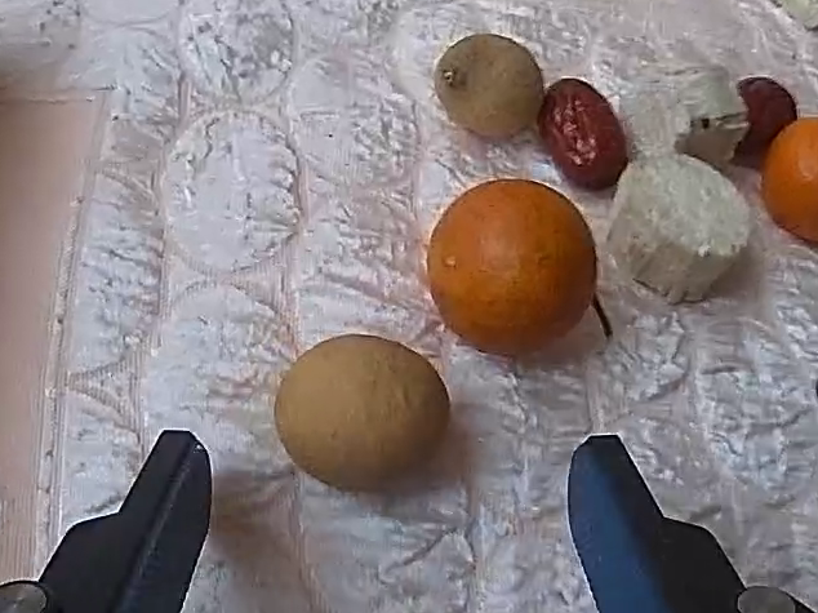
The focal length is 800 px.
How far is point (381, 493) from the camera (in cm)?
13.6
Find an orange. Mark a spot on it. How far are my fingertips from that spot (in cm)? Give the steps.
Where the fingertips would meet: pixel (382, 471), depth ≈ 13.1 cm
Orange: pixel (514, 256), depth ≈ 13.6 cm
Ahead = object depth - fingertip depth = 13.6 - 13.1 = 0.5 cm
Right of the fingertips ≈ 2.3 cm
Down from the fingertips ≈ -3.6 cm
Distance = √(ahead² + right² + down²) = √(0.5² + 2.3² + (-3.6)²) = 4.3 cm
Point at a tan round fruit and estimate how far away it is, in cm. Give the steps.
Position in the image: (364, 408)
Edge pixels: (284, 374), (434, 449)
Size in the image = √((434 - 284)² + (449 - 374)²) = 168 px
Actual size ≈ 2.7 cm
Depth = focal length · actual size / size in the image = 800 · 2.7 / 168 = 12.9 cm
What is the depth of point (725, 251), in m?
0.158
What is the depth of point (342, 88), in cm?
18.7
